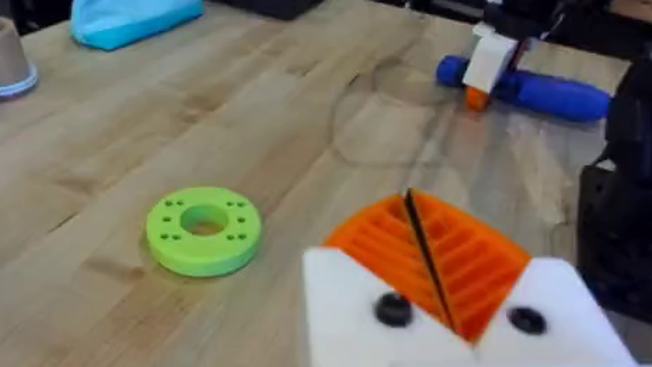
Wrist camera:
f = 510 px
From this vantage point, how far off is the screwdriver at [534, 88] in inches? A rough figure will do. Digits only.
25
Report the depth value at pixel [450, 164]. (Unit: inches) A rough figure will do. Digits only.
21
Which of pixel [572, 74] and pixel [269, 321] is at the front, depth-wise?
pixel [269, 321]
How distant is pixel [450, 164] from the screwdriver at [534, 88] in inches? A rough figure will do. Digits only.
7
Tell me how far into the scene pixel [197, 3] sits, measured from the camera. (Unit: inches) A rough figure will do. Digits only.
30
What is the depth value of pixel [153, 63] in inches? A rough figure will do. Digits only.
25
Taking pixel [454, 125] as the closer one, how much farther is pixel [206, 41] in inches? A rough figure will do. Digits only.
4
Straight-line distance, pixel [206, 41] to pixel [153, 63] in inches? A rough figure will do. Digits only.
4
